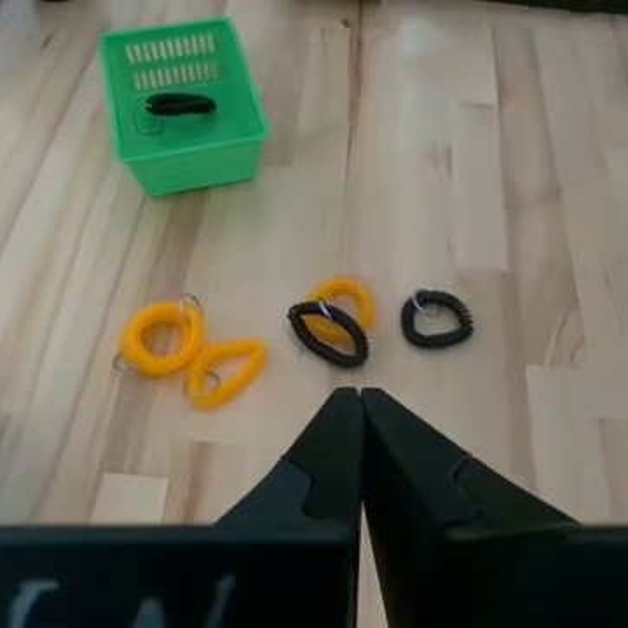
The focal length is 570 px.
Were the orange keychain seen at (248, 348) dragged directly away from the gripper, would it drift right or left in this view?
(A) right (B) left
(B)
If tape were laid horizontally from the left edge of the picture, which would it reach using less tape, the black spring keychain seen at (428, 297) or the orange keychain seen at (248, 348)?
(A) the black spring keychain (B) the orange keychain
(B)
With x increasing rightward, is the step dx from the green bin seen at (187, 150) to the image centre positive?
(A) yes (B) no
(A)
